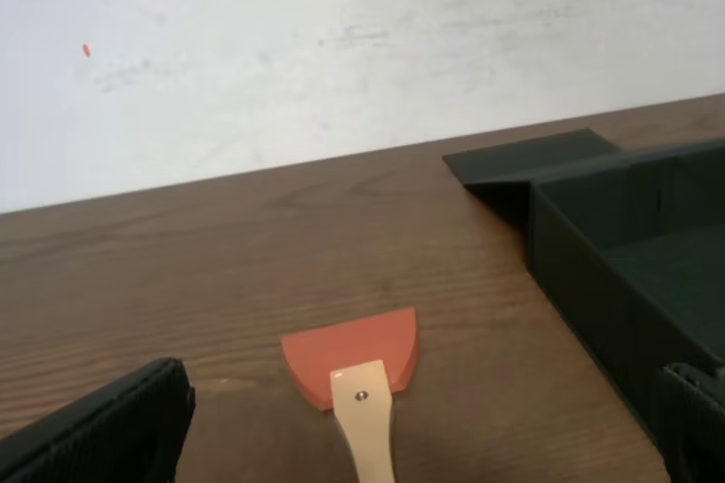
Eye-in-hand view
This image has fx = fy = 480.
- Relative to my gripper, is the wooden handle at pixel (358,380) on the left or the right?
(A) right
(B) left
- (B)
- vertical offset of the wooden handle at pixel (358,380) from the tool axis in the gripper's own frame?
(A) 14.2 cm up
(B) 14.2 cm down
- (B)
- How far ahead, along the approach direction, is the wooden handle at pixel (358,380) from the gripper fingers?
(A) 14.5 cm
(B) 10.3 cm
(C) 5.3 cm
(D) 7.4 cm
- (A)
